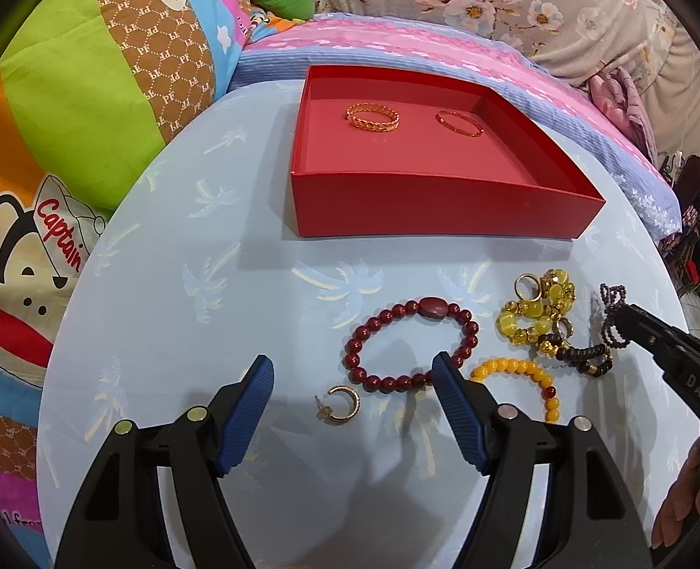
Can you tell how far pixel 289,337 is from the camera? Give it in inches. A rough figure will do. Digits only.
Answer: 5
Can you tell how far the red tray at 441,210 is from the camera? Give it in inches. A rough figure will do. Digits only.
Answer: 6
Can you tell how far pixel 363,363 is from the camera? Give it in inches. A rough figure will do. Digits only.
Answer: 5
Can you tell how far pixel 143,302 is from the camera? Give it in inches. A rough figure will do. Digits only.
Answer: 6
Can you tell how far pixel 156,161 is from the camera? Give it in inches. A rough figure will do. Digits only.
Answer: 9
